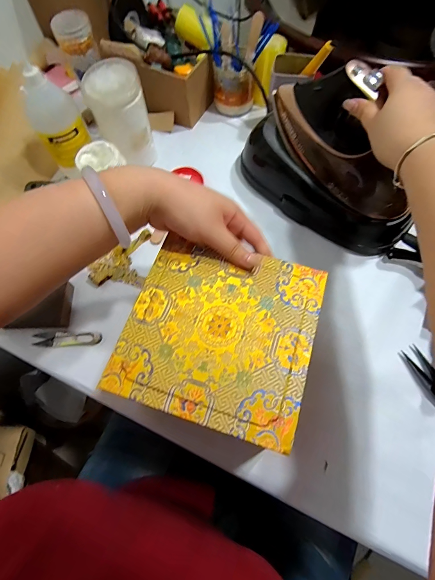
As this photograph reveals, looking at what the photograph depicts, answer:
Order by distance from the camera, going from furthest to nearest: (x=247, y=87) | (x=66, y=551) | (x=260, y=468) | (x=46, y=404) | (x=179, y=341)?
(x=46, y=404) > (x=247, y=87) > (x=260, y=468) > (x=179, y=341) > (x=66, y=551)

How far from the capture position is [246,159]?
0.549 metres

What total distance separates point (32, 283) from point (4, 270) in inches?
1.08

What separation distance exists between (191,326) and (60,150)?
1.347 ft

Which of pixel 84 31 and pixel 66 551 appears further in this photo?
pixel 84 31

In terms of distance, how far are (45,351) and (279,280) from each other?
352mm

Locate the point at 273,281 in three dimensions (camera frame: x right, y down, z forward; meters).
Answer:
(0.058, -0.009, 0.322)

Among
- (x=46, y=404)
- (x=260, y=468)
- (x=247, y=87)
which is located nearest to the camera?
(x=260, y=468)

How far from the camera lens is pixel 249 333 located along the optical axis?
0.300 m

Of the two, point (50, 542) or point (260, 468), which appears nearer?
point (50, 542)

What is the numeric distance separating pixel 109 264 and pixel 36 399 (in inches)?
22.72

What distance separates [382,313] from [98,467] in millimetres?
526

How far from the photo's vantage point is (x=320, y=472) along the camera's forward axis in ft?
1.235

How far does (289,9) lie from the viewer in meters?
1.321

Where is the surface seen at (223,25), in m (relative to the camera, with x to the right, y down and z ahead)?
(0.010, -0.468, 0.549)

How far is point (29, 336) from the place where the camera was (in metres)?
0.459

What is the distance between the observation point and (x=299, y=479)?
375mm

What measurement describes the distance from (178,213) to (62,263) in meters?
0.123

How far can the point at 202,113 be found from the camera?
63.2 cm

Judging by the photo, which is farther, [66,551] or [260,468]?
[260,468]

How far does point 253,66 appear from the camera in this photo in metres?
0.555

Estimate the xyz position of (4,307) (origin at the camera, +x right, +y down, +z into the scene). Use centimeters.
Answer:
(-19.1, 1.6, 27.8)

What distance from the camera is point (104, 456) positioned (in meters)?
0.536
